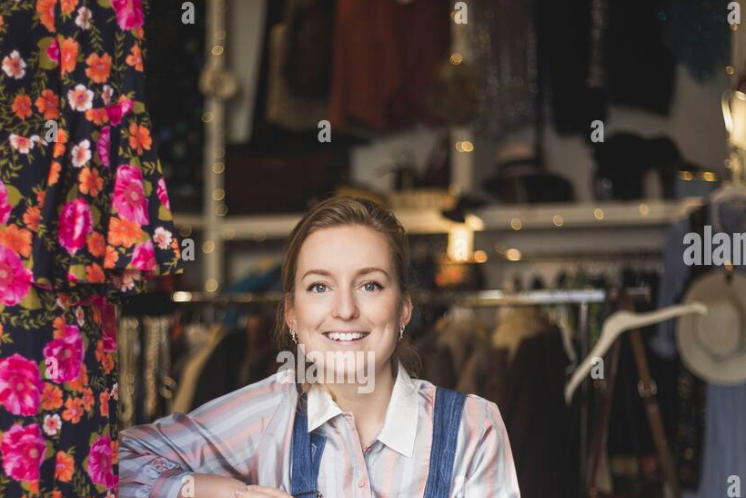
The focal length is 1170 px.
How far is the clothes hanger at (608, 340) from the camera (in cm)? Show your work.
Endpoints: (563, 396), (703, 304)
Real size ≈ 44.8 cm
Size in the image = √((703 - 563)² + (396 - 304)²) = 168 px
Depth = focal length × real size / size in the image = 1170 × 44.8 / 168 = 312.0 cm
